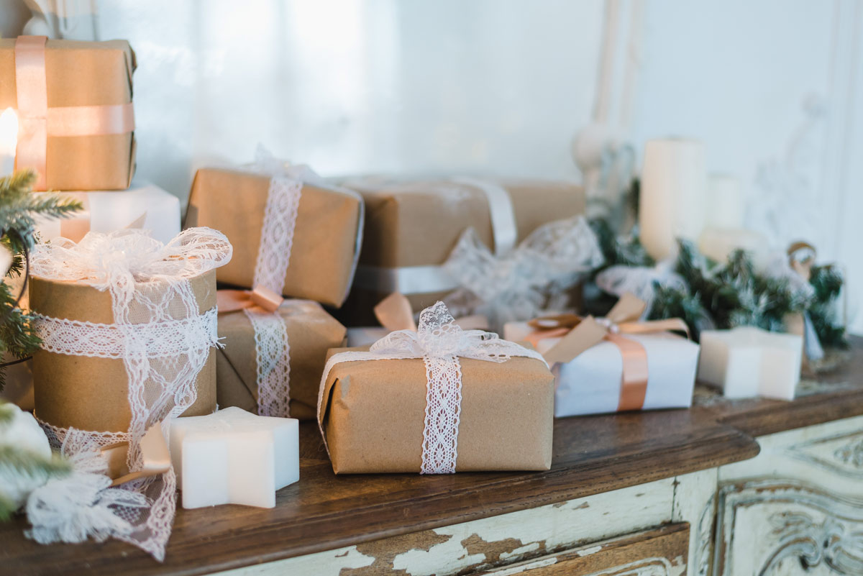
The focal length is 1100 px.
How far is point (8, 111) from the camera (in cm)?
89.6
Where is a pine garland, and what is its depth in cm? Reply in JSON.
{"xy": [730, 290], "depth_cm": 115.0}
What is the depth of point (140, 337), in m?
0.823
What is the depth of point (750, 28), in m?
1.515
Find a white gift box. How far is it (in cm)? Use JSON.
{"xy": [607, 373], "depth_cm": 99.4}
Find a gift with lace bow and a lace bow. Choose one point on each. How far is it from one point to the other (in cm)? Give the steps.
Gift with lace bow: at (126, 357), depth ≈ 82.2 cm
Lace bow: at (439, 375), depth ≈ 85.3 cm
Offset across the image ≈ 23.5 cm
Depth offset = 85.3 - 82.2 = 3.1 cm
Straight-line distance = √(offset across the image² + depth offset²) = √(23.5² + 3.1²) = 23.7 cm
